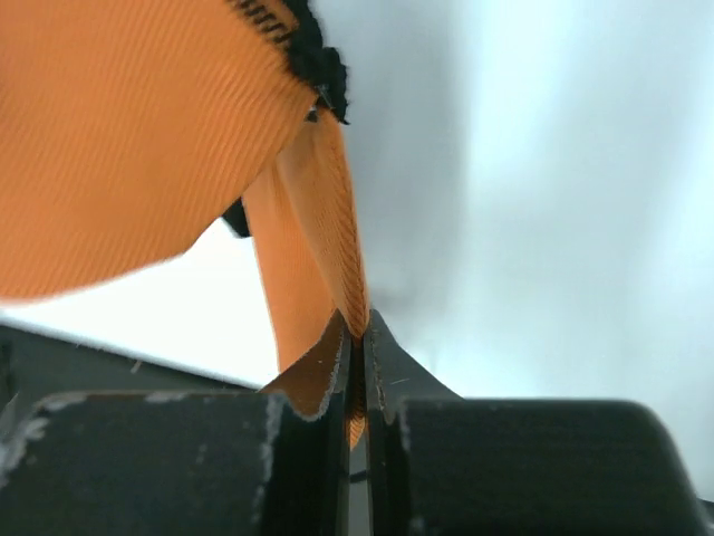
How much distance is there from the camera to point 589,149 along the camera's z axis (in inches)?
7.79

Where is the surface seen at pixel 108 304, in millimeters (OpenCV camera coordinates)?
(-178, 30, 311)

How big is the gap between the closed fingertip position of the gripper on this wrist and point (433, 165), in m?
0.106

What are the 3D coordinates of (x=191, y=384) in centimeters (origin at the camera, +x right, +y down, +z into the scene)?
(-11.4, 8.3, 29.8)

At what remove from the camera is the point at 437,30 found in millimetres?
208

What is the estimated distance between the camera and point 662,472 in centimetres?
3.0

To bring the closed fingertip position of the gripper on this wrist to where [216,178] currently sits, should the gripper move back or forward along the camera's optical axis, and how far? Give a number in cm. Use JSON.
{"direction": "back", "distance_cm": 4.3}

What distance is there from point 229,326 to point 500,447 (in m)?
0.268

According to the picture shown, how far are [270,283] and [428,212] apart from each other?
8.9cm

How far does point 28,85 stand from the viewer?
0.366 ft

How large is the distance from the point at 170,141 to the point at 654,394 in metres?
0.237

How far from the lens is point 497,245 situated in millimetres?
219

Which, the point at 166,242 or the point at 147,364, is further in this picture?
the point at 147,364

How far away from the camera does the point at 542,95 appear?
0.656ft

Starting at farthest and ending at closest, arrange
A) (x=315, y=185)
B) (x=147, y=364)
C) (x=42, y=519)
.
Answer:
(x=147, y=364) → (x=315, y=185) → (x=42, y=519)

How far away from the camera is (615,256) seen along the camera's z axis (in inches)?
7.99

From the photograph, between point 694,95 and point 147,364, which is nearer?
point 694,95

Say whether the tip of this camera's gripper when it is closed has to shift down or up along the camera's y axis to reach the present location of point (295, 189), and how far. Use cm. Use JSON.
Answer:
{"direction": "up", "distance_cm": 4.0}

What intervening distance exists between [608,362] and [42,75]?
0.249 metres

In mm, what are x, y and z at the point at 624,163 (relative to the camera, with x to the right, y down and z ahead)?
(121, -45, 195)

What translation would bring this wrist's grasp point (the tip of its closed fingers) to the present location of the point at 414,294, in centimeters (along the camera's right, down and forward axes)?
(3.2, 0.0, 8.8)

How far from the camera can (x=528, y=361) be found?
0.739 ft

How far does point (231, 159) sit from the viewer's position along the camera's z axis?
104 millimetres

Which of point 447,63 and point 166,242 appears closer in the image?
point 166,242

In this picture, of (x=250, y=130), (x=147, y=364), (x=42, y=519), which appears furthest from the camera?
(x=147, y=364)

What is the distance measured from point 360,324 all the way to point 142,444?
9.2cm

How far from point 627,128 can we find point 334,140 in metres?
0.153
